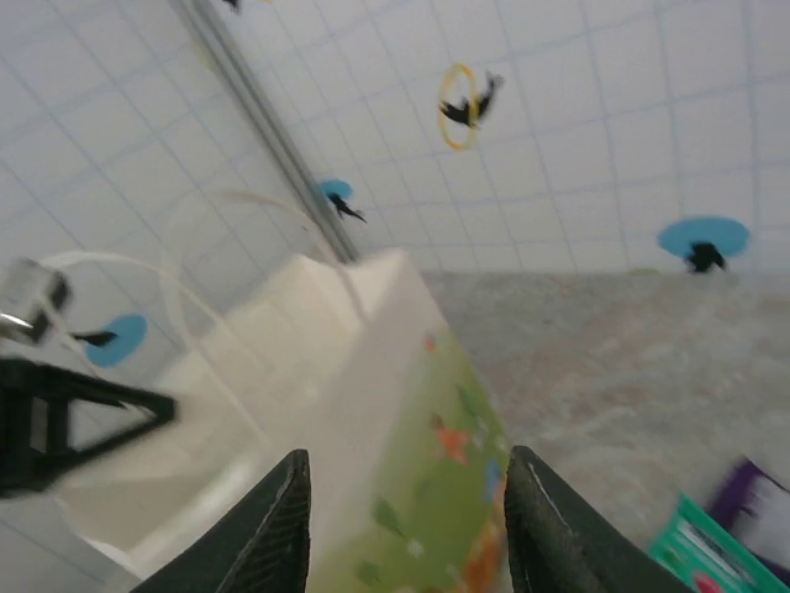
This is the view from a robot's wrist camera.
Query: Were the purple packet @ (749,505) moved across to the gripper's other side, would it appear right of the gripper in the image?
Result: No
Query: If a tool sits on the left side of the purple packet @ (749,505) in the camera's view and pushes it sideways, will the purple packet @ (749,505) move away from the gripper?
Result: Yes
